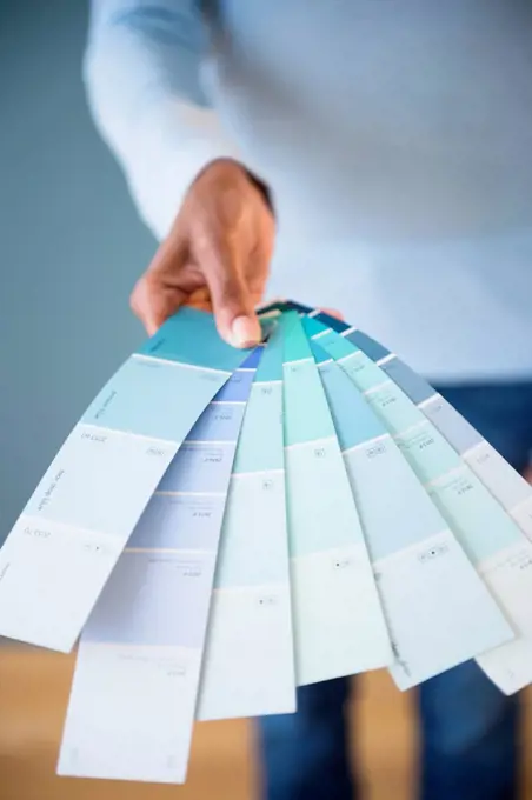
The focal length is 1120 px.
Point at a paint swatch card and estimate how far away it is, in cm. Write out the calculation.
Position in the image: (158, 613)
Edges: (108, 775), (257, 348)
Span in the image = √((257 - 108)² + (775 - 348)²) = 452 px
True span ≈ 18.0 cm
Distance from the camera = focal length × true span / span in the image = 1120 × 18.0 / 452 = 44.6 cm
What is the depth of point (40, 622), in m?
0.44
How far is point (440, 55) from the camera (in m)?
0.54
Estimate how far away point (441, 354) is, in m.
0.55
